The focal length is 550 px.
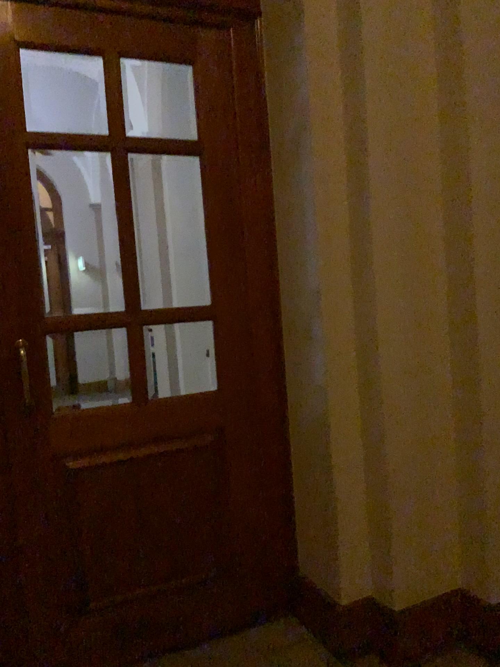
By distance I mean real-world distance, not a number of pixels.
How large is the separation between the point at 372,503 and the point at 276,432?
522 mm

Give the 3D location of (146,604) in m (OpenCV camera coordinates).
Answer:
(-0.43, 1.15, 2.30)

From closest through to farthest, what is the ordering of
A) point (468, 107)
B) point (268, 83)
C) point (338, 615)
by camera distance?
point (468, 107) < point (338, 615) < point (268, 83)

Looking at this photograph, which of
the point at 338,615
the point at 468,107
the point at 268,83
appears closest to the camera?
the point at 468,107

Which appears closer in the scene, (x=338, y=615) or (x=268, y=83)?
(x=338, y=615)

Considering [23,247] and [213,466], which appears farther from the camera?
[213,466]

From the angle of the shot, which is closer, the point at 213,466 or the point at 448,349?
the point at 448,349

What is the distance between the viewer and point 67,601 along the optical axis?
7.11 feet

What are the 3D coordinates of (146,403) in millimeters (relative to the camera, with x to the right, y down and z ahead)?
(-425, 320, 2285)

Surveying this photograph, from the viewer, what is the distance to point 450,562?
7.29 feet

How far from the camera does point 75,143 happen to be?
2.12 m

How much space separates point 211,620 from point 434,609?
94cm

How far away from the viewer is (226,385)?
241 cm

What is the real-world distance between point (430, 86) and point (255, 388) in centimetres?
142

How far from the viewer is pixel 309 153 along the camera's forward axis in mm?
2176

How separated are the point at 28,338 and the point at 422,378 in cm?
152

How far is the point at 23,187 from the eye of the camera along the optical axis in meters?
2.07

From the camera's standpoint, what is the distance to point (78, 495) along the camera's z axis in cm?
217

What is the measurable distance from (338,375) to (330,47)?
1262 millimetres

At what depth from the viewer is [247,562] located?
8.13 ft

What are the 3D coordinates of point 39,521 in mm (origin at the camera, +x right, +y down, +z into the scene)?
(-797, 740, 2104)

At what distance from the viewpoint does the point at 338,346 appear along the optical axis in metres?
2.19

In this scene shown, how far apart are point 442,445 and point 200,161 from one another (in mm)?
1544
